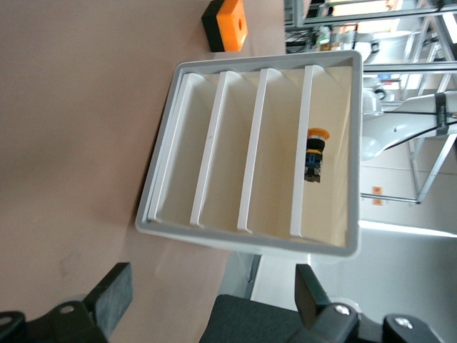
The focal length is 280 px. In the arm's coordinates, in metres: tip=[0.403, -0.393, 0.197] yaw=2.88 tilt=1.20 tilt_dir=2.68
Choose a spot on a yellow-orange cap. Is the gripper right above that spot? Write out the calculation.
Yellow-orange cap: pixel (314, 153)
Going straight down, the gripper lands: left of the image
Error right in the image: about 0.287 m
Error up in the image: about 0.022 m
Image right, in the arm's axes = (cos(yaw), sin(yaw)) = (cos(2.88), sin(2.88)) = (-0.966, 0.259)
Image up, in the arm's axes = (-sin(yaw), cos(yaw)) = (-0.259, -0.966)
Move = error right * image right + error up * image up = 0.287 * (-0.966, 0.259) + 0.022 * (-0.259, -0.966) = (-0.283, 0.053) m
Goal = tip + move = (0.403, -0.393) + (-0.283, 0.053) = (0.120, -0.340) m
Length of the move = sqrt((-0.283)^2 + 0.053^2) = 0.288 m
Lined up (within 0.02 m)? 0.288 >= 0.02, so no
